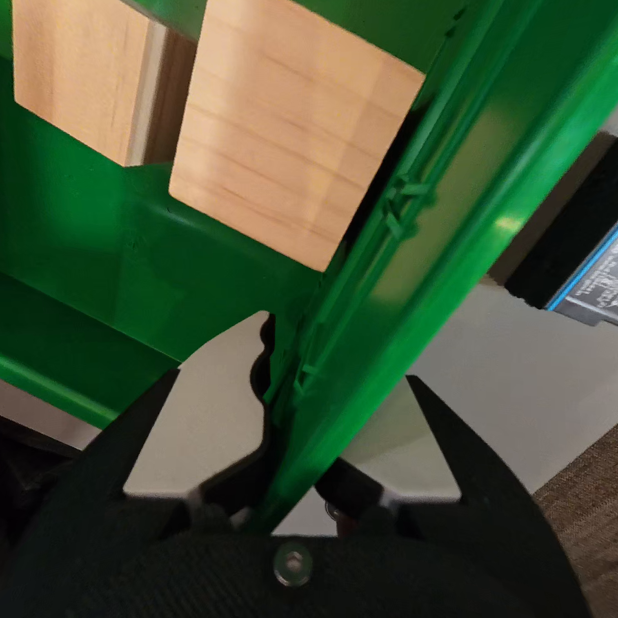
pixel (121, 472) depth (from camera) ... 63 mm.
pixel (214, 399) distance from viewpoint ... 83 mm.
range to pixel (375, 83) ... 82 mm.
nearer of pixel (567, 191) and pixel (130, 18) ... Pixel (130, 18).
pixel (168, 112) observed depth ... 113 mm.
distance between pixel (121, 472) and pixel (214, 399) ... 26 mm.
